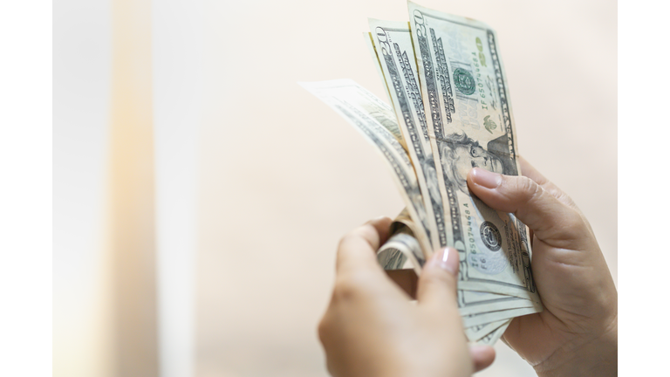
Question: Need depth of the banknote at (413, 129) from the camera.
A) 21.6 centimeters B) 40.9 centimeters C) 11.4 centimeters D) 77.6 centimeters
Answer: A) 21.6 centimeters

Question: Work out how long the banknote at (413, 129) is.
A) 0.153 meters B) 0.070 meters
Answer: A) 0.153 meters

